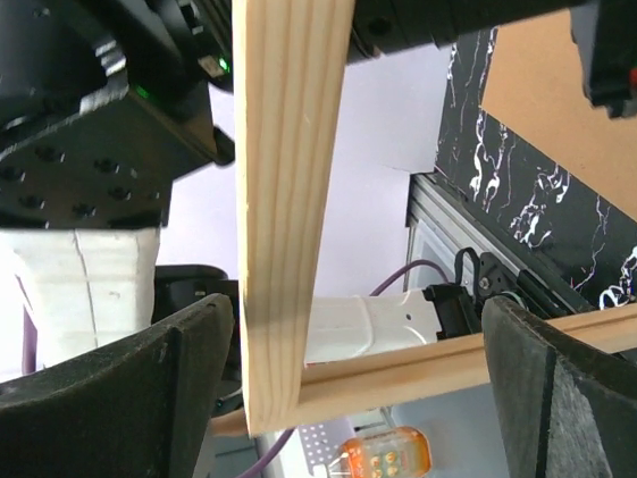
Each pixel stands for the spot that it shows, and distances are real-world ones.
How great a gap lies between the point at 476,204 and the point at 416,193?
193mm

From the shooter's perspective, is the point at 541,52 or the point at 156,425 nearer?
the point at 156,425

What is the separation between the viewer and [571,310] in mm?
471

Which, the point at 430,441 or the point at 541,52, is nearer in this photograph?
the point at 541,52

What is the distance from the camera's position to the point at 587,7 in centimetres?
11.3

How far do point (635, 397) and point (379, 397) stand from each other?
0.16 meters

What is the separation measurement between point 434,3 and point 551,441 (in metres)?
0.10

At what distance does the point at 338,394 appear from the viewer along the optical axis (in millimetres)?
211

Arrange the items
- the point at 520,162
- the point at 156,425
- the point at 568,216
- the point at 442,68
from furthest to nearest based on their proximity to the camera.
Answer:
the point at 442,68
the point at 520,162
the point at 568,216
the point at 156,425

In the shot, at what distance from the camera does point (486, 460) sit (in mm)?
664

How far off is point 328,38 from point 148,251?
0.439 ft

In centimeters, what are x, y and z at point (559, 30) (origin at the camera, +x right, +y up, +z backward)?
(23.1, 20.1, -44.9)

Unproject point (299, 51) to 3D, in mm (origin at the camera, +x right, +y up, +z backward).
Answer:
(-4, 39, -105)

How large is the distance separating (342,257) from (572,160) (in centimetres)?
46.1

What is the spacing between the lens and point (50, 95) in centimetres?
13.0

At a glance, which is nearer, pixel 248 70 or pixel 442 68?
pixel 248 70

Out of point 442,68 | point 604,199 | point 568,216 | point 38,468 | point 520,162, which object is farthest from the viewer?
point 442,68

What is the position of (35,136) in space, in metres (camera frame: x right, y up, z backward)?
(-0.073, 0.026, -0.137)

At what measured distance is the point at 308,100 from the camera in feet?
0.37

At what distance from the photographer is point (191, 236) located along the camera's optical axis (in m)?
0.76

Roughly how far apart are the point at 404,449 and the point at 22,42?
84.4 cm

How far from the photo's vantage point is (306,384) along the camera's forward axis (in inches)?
8.23

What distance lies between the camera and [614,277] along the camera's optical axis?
1.351 feet
